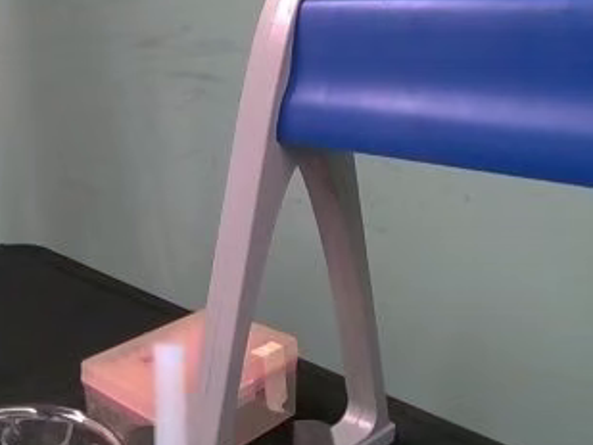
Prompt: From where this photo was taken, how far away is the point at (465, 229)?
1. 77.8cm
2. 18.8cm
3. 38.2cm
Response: 1. 77.8cm

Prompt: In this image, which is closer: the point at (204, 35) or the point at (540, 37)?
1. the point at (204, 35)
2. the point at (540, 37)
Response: 2. the point at (540, 37)

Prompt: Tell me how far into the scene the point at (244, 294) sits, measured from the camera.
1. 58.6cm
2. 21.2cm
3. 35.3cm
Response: 3. 35.3cm

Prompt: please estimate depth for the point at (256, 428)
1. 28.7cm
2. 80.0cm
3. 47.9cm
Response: 3. 47.9cm

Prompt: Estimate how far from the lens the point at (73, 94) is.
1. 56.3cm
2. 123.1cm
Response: 2. 123.1cm

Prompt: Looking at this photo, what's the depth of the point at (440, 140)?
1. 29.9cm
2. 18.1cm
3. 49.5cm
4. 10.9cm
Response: 1. 29.9cm

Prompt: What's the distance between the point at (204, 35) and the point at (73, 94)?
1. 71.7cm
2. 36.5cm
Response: 2. 36.5cm

